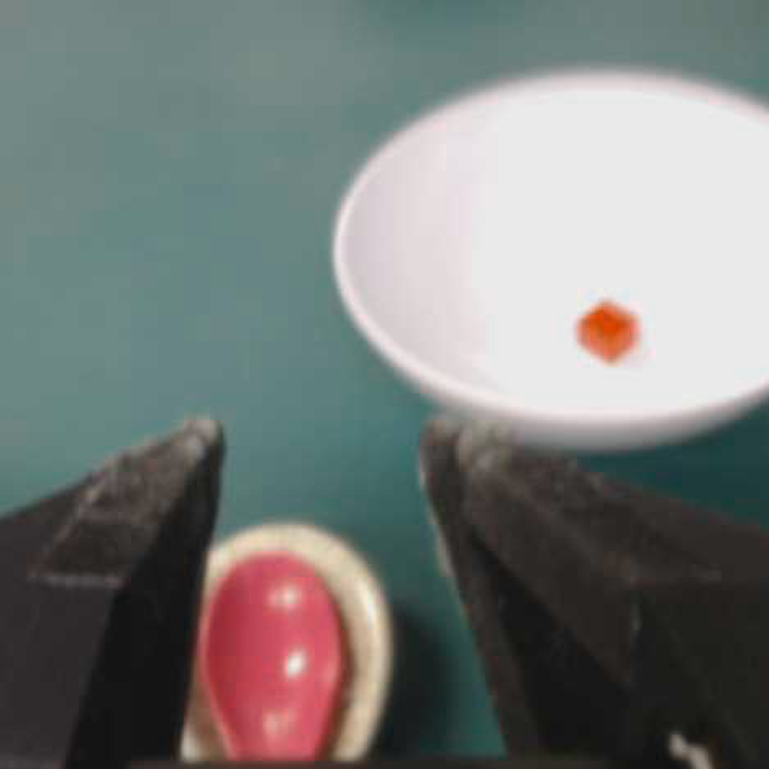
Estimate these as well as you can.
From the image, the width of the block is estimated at 0.02 metres.
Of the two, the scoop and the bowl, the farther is the bowl.
